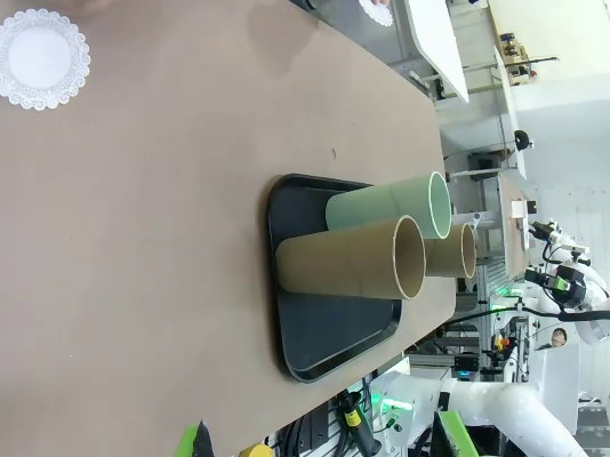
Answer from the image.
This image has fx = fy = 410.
Is the pale mint-green tumbler closer to the image's right edge than to its left edge?
Answer:
Yes
If the image were mistakenly rotated a full 360 degrees, which side of centre would the pale mint-green tumbler land on, right or left?
Answer:
Right
